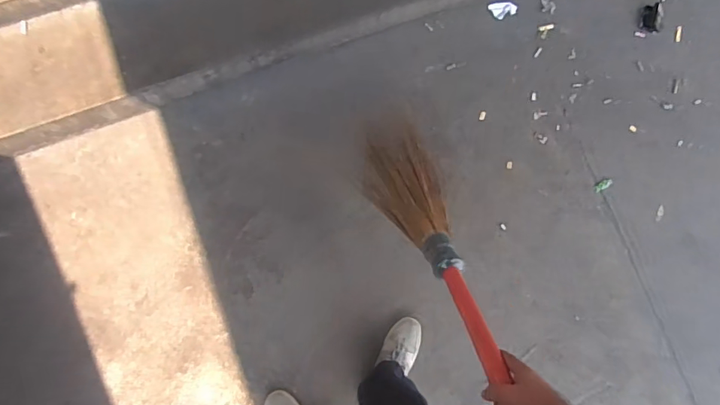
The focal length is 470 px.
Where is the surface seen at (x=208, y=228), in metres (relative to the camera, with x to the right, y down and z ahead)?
(-0.457, 0.081, 1.480)

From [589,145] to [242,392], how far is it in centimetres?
139.4

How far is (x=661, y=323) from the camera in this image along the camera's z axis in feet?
4.931

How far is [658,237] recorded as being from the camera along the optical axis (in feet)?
5.073

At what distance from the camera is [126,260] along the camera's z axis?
4.866 feet

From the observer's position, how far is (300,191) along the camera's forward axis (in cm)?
149.6

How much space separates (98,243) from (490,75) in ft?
4.445

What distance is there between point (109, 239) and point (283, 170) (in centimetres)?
55.4

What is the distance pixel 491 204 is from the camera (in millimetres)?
1556

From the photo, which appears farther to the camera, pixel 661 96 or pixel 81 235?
pixel 661 96

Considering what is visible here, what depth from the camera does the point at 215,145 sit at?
1.516 m

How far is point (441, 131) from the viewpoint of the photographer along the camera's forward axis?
158.5 cm

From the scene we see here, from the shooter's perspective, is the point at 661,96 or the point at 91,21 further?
the point at 661,96

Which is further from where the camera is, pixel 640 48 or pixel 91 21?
pixel 640 48

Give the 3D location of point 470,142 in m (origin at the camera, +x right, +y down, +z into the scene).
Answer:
(0.380, -0.204, 1.584)

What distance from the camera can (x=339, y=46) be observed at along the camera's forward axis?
1.569 metres

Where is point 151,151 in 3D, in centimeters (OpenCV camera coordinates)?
(-63.4, -15.5, 151.1)

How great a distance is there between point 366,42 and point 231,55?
1.414 feet

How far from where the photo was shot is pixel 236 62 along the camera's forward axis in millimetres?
1500

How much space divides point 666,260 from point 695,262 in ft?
0.357

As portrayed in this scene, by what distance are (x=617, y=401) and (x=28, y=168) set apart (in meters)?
1.980
